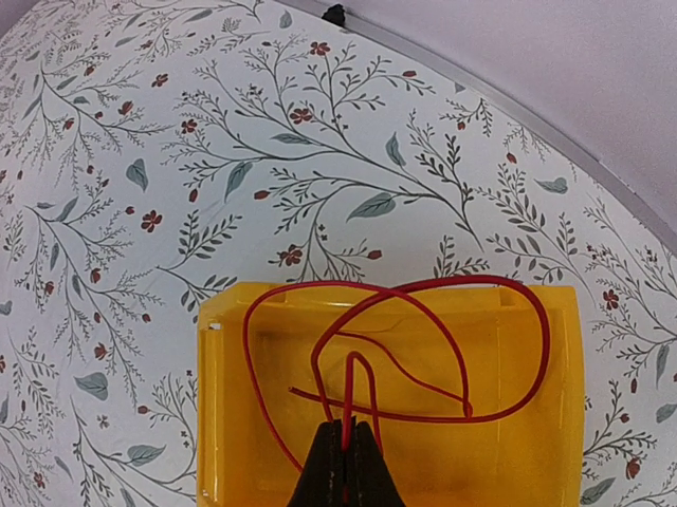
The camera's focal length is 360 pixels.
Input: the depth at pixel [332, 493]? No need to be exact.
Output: 62 mm
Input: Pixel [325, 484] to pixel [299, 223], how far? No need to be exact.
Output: 177 mm
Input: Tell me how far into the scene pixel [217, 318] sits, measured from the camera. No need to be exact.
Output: 158 mm
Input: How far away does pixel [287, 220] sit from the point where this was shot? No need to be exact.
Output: 227 mm
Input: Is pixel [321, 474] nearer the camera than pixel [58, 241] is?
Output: yes
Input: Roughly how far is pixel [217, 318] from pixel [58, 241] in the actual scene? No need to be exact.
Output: 192 mm
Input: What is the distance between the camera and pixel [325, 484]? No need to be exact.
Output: 63 mm
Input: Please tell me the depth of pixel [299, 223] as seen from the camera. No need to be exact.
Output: 226 mm
